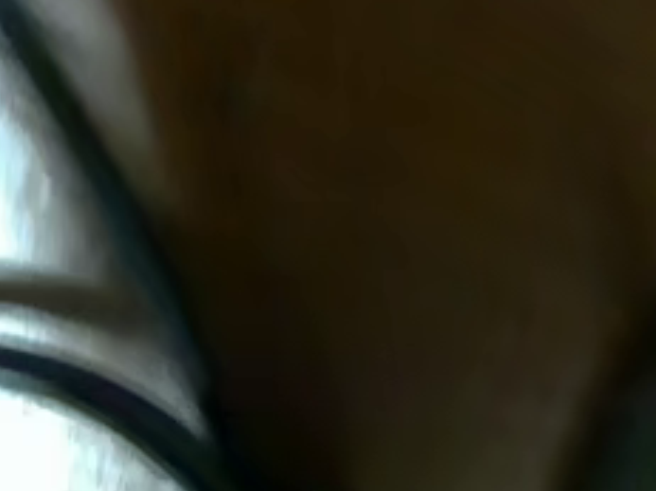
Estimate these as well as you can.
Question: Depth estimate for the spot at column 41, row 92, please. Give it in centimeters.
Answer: The depth is 7.5 cm.

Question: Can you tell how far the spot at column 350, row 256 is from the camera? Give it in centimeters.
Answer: 8.3 cm from the camera.

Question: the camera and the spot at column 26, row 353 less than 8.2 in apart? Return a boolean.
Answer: true

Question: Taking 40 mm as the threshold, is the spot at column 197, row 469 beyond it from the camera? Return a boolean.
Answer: true

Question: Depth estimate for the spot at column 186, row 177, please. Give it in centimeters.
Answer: I'd estimate 7.9 cm.

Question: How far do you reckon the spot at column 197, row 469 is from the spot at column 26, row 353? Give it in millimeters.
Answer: ~21 mm

